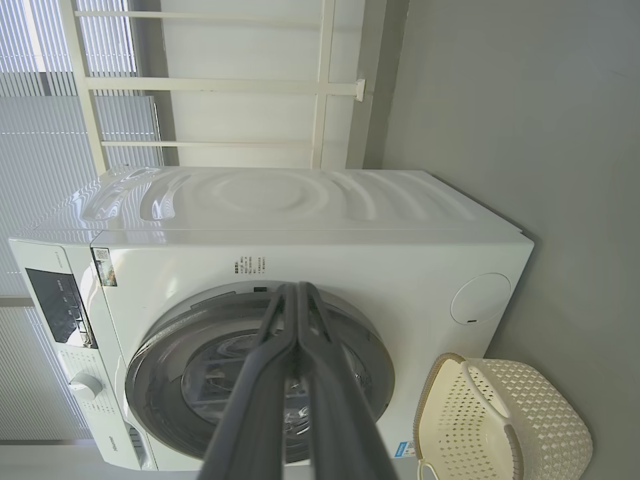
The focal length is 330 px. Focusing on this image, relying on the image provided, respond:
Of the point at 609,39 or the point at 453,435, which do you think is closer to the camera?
the point at 609,39

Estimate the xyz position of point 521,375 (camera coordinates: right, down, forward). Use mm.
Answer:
(294, 198, 508)

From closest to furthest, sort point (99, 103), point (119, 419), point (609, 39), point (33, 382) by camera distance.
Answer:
1. point (609, 39)
2. point (119, 419)
3. point (99, 103)
4. point (33, 382)

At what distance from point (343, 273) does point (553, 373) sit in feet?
1.16

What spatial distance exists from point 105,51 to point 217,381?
0.98 meters

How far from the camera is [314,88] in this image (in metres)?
1.06

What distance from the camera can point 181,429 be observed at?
0.58 m

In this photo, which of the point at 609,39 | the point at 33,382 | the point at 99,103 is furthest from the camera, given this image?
the point at 33,382

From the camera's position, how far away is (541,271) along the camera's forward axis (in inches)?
21.59

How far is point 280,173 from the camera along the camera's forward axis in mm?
719

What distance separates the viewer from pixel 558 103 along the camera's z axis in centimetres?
50.9

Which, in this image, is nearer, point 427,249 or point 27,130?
point 427,249

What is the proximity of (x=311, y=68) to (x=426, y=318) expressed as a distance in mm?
886

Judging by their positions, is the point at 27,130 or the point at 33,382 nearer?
the point at 27,130

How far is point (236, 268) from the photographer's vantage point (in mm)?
467

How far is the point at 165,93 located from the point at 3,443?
2.42 metres

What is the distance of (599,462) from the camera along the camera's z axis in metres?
0.45

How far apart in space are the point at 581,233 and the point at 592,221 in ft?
0.08

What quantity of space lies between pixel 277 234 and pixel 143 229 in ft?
0.67

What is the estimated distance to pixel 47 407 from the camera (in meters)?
1.67

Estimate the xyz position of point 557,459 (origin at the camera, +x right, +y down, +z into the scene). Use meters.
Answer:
(0.291, 0.270, 0.421)

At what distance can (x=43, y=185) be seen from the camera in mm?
1108

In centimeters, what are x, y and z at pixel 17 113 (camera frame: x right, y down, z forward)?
(-103.1, -43.5, 98.7)
